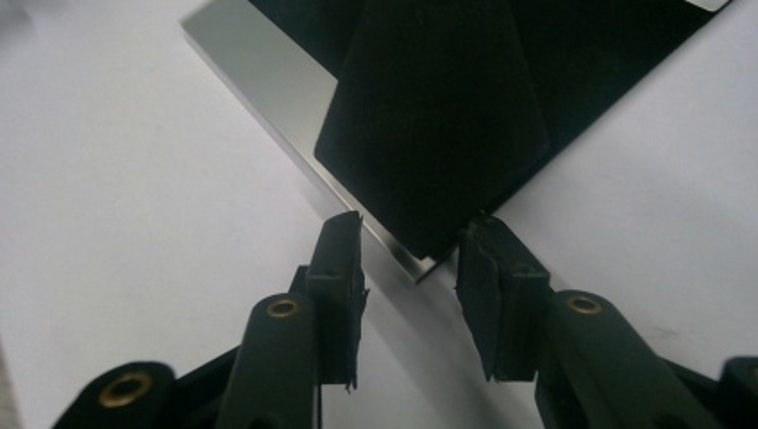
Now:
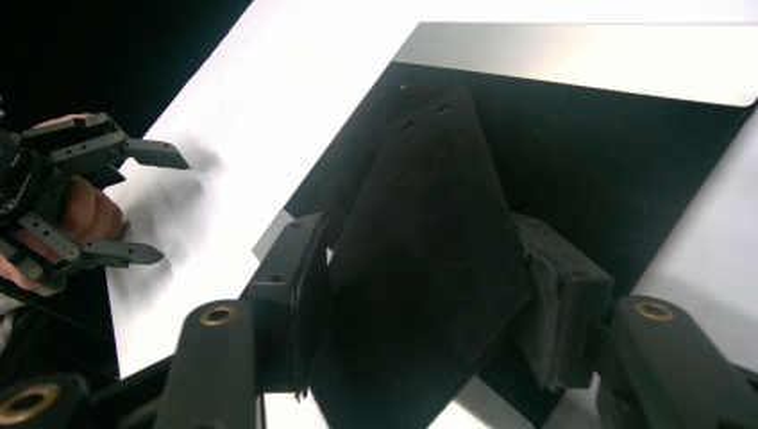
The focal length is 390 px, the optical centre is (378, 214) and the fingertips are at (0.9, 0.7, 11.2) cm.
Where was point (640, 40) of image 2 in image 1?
out of view
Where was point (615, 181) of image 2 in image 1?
[597, 43]
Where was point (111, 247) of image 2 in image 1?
out of view
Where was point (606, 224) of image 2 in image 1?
[581, 75]
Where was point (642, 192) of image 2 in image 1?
[616, 55]
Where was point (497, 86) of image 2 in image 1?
out of view
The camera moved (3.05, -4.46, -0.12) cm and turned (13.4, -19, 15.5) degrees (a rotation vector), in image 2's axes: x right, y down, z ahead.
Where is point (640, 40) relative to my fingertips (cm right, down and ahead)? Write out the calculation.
Same point in image 1: out of view, so can't triangulate
Depth ~ 13.9 cm
Right of the camera ~ 9.5 cm
Down from the camera ~ -6.3 cm
Offset = (right, down, depth) - fingertips = (9.5, -6.3, 13.9) - (0.9, 0.7, 11.2) = (8.6, -7.0, 2.7) cm
Between the fingers? no
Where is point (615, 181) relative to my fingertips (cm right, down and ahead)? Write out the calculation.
Same point in image 1: (597, 43)
Lens distortion: small
With the camera's turn undone = (597, 43) rotated by (-13.4, 19, -15.5) degrees = (718, 37)
Parallax in y = 37 - 181 = -144 px
Pixels from centre = 37 - 214 = -177 px
Depth = (focal length * move down - pixels from centre * move ahead) / parallax = (390 * (-4.46) - (-177) * (-0.12)) / (-144) = (-1739.4 - 21.24) / (-144) = -1760.64 / (-144) = 12.2 cm
Right of the camera = (x - centre x) * depth / focal length = (615 - 378) * 12.2 / 390 = 7.4 cm
Down from the camera = (y - centre y) * depth / focal length = (181 - 214) * 12.2 / 390 = -1.0 cm
Offset = (right, down, depth) - fingertips = (7.4, -1.0, 12.2) - (0.9, 0.7, 11.2) = (6.5, -1.7, 1.0) cm
Between the fingers? no
